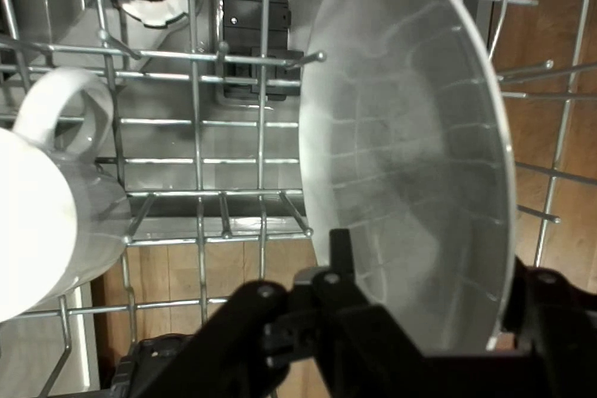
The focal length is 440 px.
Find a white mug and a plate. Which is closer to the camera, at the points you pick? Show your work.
White mug: at (40, 210), depth ≈ 17.9 cm
Plate: at (382, 124), depth ≈ 22.4 cm
Compare the depths: 17.9 < 22.4
Closer: white mug
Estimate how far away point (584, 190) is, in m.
1.110
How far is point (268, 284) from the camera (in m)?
0.120
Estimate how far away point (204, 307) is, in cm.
31.9
